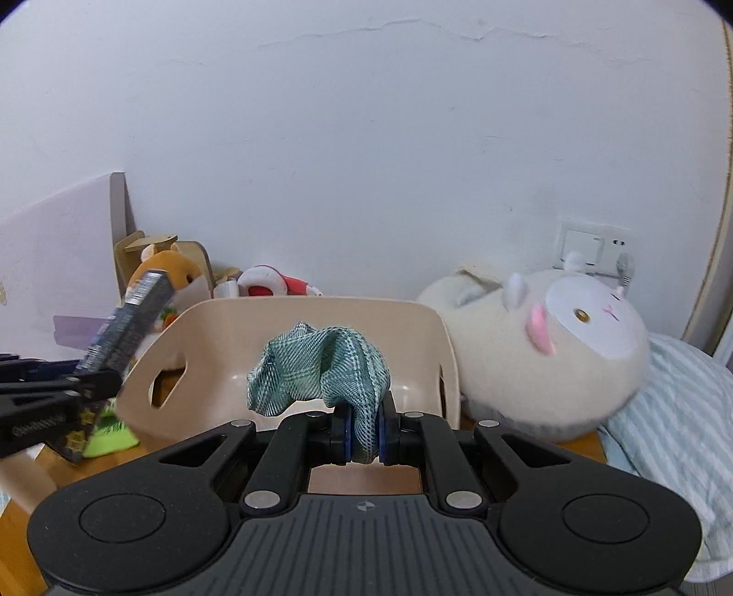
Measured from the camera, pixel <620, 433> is 12.8 in away.
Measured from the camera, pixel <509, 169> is 16.9 in away.
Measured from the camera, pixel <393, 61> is 14.4 in away.
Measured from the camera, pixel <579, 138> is 14.9 in away.
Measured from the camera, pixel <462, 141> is 16.5 in away.
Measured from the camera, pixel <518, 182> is 17.2 in away.
